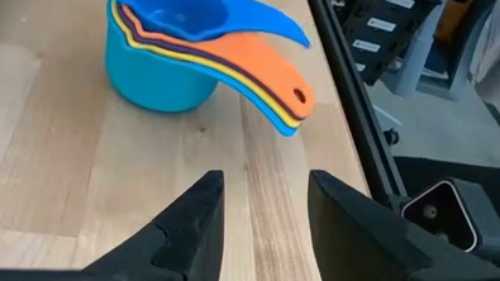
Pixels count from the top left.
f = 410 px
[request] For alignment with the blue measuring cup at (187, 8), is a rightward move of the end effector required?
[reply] No
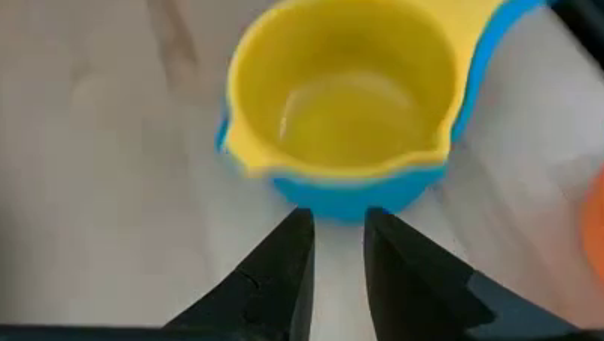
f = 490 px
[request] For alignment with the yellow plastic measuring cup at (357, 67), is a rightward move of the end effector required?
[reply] Yes
